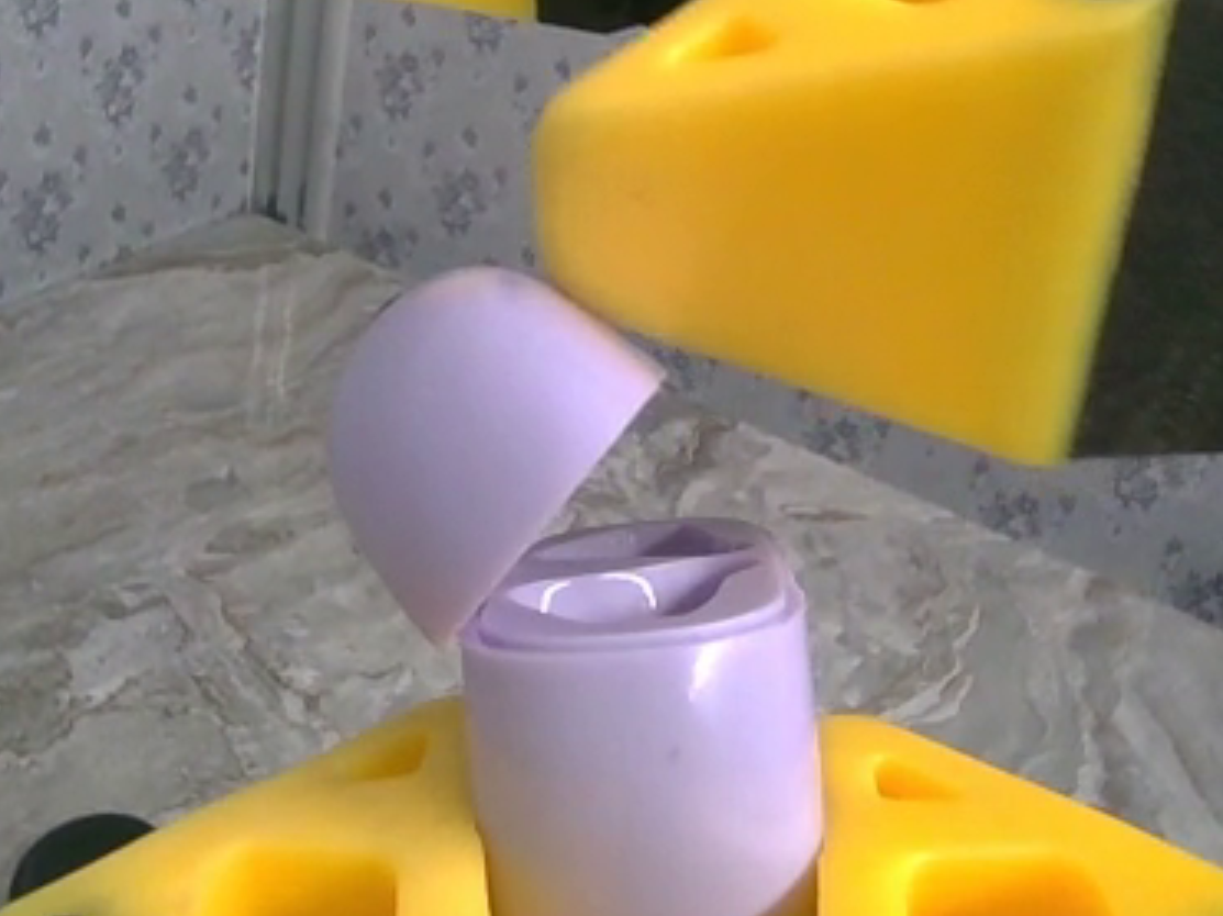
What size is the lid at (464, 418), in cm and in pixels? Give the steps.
Actual size ≈ 1.9 cm
Endpoints: (360, 548), (563, 297)
Size in the image = √((563 - 360)² + (548 - 297)²) = 323 px
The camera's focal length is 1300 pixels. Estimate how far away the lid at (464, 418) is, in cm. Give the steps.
Depth = focal length × actual size / size in the image = 1300 × 1.9 / 323 = 7.6 cm
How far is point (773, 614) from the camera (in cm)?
7.0
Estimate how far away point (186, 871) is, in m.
0.066
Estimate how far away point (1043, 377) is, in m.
0.086
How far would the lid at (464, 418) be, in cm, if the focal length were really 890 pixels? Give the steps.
Depth = focal length × actual size / size in the image = 890 × 1.9 / 323 = 5.2 cm
